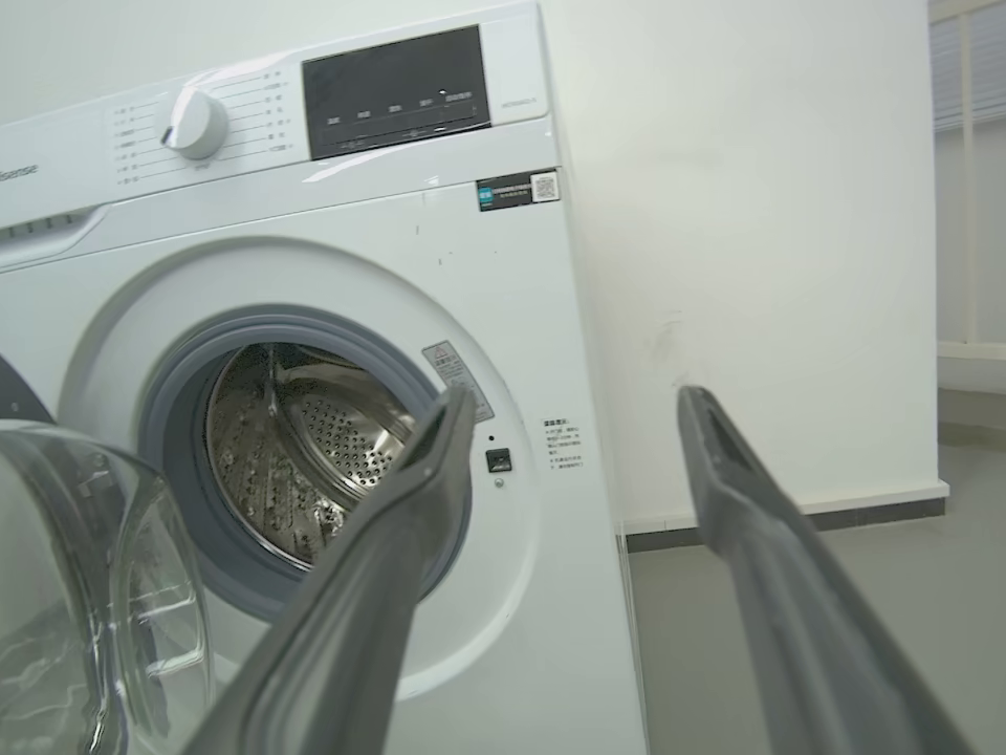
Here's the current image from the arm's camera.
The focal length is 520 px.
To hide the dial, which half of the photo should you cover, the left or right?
left
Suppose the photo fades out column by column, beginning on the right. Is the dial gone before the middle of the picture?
no
